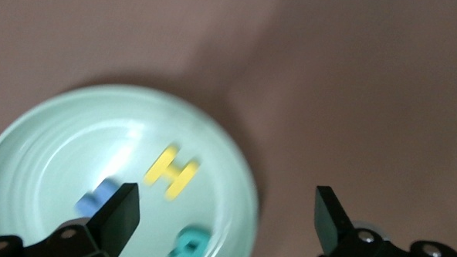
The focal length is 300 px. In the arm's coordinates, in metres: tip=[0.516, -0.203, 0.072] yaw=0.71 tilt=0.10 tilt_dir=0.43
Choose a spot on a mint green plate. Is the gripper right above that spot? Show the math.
Mint green plate: at (93, 134)
Where the gripper would land: (226, 162)
Gap right in the image ~ -0.098 m
Gap up in the image ~ 0.022 m
Image right, in the arm's axes = (cos(yaw), sin(yaw)) = (cos(0.71), sin(0.71)) = (0.758, 0.652)
Image up, in the arm's axes = (-sin(yaw), cos(yaw)) = (-0.652, 0.758)
Move = gap right * image right + gap up * image up = -0.098 * (0.758, 0.652) + 0.022 * (-0.652, 0.758) = (-0.089, -0.047) m
Target = tip + move = (0.516, -0.203) + (-0.089, -0.047) = (0.427, -0.250) m
Distance to move = sqrt((-0.089)**2 + (-0.047)**2) = 0.101 m
Lined up (within 0.02 m)? 0.101 >= 0.02, so no
